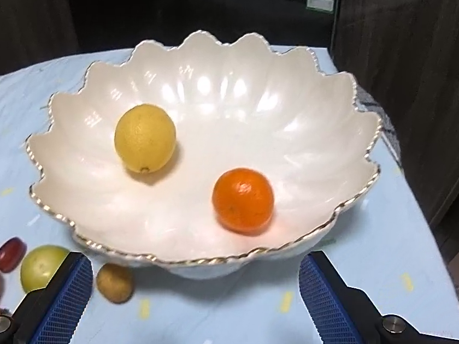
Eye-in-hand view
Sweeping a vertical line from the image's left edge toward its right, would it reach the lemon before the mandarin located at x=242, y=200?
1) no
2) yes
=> 2)
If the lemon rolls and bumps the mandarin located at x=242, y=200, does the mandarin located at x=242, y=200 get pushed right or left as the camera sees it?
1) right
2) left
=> 1)
